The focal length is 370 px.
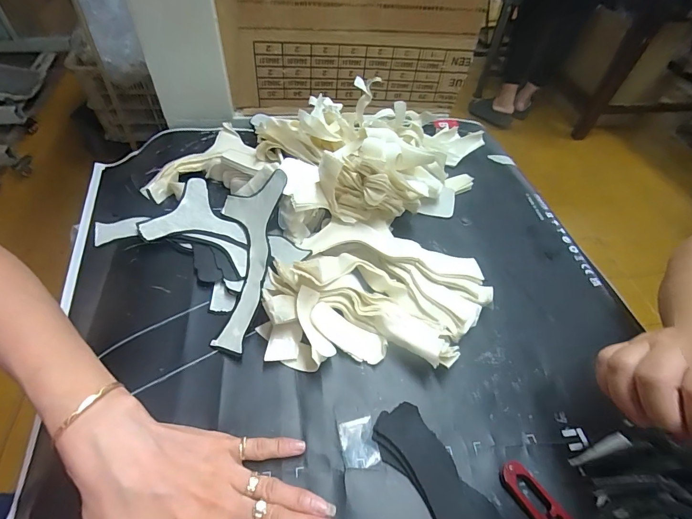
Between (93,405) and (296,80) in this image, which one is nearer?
(93,405)

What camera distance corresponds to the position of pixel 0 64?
69.68 inches

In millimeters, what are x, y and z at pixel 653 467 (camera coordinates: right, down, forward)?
(143, 97, 173)

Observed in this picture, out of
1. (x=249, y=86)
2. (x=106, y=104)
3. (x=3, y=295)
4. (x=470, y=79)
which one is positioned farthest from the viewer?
(x=470, y=79)

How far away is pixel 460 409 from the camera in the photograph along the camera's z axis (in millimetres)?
314

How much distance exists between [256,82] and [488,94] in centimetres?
154.7

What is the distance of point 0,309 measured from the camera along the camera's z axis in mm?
270

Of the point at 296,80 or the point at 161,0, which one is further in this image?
the point at 296,80

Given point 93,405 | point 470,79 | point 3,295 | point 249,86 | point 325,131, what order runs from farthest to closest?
1. point 470,79
2. point 249,86
3. point 325,131
4. point 3,295
5. point 93,405

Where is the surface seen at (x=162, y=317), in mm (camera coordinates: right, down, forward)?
(-174, 55, 352)

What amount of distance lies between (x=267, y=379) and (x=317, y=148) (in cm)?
25.9

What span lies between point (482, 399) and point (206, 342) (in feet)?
0.820

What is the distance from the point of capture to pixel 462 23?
51.5 cm

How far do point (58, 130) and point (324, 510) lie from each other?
1925 millimetres

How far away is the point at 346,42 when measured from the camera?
523 millimetres

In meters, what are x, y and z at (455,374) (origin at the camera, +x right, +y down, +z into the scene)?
(0.098, 0.103, 0.335)

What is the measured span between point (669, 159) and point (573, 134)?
1.481 feet

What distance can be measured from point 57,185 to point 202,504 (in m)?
1.813

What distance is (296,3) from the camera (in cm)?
48.4

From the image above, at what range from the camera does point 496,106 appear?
1757 millimetres

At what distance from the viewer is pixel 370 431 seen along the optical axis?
29.8 cm

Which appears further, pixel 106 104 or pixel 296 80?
pixel 106 104

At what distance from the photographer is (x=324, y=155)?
361 millimetres
